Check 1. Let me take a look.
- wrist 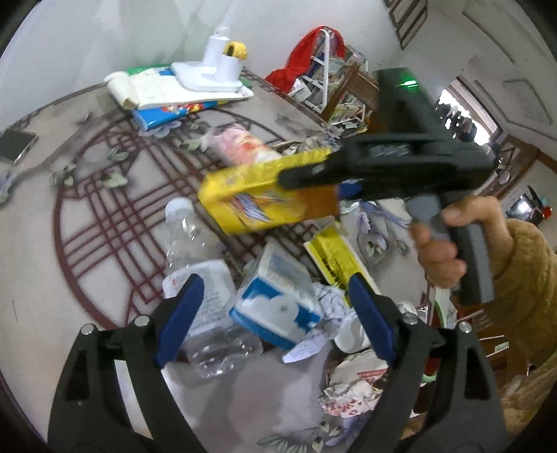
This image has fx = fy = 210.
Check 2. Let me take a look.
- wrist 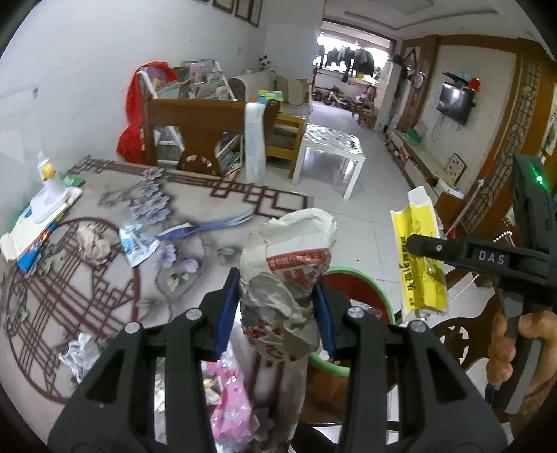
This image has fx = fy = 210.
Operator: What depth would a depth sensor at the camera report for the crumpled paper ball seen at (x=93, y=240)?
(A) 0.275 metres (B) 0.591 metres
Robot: (A) 0.275 metres
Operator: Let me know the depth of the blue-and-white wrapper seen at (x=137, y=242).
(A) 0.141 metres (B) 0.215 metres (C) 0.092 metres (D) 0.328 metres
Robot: (D) 0.328 metres
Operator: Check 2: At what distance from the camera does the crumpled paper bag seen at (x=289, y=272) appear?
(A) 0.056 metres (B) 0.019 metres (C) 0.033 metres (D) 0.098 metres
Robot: (D) 0.098 metres
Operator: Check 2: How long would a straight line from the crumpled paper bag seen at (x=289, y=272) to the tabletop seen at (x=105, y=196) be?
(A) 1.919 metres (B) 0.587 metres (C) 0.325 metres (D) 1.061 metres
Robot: (B) 0.587 metres
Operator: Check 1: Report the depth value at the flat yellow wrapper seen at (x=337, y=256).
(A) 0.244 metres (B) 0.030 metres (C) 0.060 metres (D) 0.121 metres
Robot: (A) 0.244 metres
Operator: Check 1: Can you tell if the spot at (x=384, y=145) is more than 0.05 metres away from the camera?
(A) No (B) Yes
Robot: (B) Yes
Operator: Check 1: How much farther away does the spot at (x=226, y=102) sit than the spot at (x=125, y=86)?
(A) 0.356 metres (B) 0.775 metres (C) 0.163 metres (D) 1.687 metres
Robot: (C) 0.163 metres
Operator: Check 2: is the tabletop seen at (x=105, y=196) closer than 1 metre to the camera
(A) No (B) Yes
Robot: (B) Yes
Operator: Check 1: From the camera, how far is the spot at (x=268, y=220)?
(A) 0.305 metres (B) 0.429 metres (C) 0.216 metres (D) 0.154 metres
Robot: (C) 0.216 metres
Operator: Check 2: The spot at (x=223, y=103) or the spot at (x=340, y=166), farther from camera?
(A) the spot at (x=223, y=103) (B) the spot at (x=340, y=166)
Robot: (B) the spot at (x=340, y=166)
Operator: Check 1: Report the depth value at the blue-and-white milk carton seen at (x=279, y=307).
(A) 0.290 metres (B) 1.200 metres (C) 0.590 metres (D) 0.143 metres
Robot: (D) 0.143 metres
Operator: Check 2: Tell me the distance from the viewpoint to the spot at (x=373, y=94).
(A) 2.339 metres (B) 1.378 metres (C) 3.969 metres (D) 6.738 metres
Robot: (C) 3.969 metres
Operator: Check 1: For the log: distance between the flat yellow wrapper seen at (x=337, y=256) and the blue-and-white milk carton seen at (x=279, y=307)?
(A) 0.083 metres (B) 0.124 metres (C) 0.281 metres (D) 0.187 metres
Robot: (B) 0.124 metres
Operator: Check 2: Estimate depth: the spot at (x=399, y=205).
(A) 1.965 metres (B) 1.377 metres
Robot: (A) 1.965 metres
